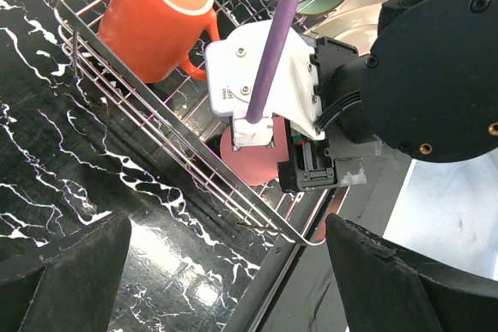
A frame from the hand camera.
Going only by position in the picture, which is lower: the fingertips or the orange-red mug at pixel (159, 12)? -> the fingertips
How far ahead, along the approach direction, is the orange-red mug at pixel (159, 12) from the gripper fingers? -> about 7.1 inches
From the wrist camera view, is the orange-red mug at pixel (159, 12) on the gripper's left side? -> yes
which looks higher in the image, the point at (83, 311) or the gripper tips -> the gripper tips
